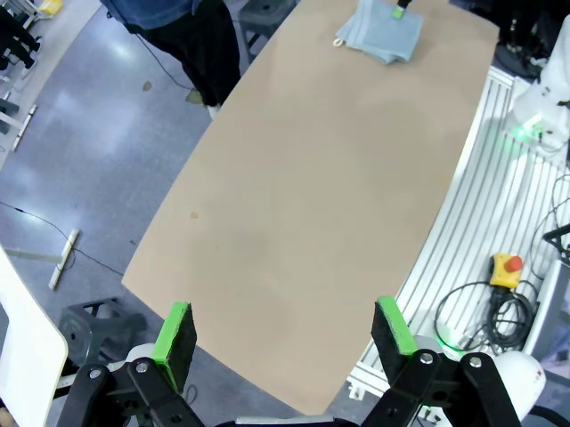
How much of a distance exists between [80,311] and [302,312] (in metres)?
1.307

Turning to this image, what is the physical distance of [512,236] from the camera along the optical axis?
28.74 inches

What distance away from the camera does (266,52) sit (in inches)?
32.60

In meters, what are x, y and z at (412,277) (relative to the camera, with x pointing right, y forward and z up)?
(0.325, 0.767, -0.148)

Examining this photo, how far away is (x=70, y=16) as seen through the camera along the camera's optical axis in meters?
2.579

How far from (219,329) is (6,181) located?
3.006m

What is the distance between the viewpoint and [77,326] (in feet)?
4.310

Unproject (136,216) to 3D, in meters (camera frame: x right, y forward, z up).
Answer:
(-0.896, 1.821, 0.019)

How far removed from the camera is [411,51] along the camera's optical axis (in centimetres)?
72.0

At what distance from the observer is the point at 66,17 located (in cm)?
260.2

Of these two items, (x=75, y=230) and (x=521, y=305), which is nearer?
(x=521, y=305)

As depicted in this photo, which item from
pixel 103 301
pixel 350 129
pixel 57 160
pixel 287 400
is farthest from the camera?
pixel 57 160

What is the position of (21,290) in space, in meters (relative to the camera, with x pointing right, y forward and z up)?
(-0.942, 0.863, -0.254)

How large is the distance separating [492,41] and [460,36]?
109 millimetres

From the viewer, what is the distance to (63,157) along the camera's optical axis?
208.7cm

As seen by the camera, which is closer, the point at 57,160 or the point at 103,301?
the point at 103,301

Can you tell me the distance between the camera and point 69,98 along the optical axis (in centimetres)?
223.0

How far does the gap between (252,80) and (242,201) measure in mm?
341

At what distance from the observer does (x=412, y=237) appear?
0.656m

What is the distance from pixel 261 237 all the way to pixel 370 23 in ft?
2.062

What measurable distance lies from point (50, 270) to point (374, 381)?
7.439ft

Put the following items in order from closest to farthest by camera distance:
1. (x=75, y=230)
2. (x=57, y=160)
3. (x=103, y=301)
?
(x=103, y=301) < (x=75, y=230) < (x=57, y=160)

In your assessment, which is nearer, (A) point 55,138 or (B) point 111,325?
(B) point 111,325
